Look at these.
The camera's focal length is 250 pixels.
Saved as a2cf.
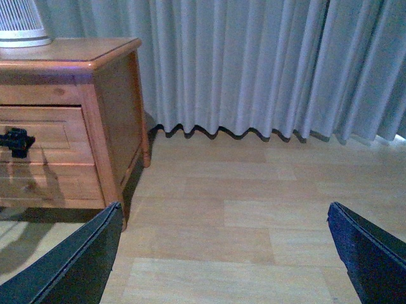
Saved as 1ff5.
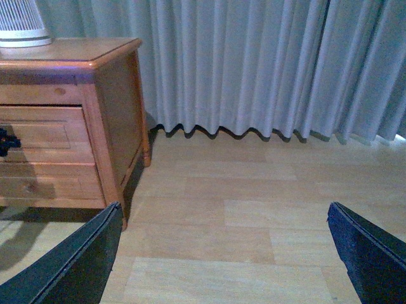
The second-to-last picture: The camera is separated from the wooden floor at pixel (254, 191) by 94.1 cm.
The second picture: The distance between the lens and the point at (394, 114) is 113.1 cm.
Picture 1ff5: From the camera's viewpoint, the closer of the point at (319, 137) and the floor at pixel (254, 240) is the floor at pixel (254, 240).
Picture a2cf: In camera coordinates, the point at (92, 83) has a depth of 51.9 cm.
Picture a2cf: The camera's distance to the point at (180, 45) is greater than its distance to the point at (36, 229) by 23.5 cm.
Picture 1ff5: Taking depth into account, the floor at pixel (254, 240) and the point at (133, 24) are 86.8 cm apart.
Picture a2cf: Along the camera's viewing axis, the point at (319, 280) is 63.5 cm out.
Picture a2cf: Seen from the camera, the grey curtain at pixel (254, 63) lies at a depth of 105.7 cm.
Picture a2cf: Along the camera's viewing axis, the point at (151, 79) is 109.9 cm out.
